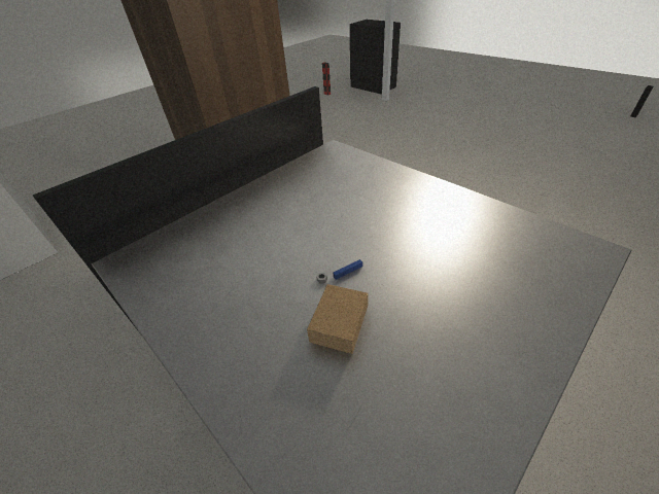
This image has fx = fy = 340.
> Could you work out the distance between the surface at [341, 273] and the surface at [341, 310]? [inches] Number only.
4.5
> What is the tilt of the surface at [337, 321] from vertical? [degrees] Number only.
90
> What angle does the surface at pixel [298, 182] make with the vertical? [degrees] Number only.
90
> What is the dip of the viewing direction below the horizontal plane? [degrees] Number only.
42
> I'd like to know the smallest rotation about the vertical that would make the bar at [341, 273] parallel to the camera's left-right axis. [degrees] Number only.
31
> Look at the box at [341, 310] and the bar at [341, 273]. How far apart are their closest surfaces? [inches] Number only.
1.8
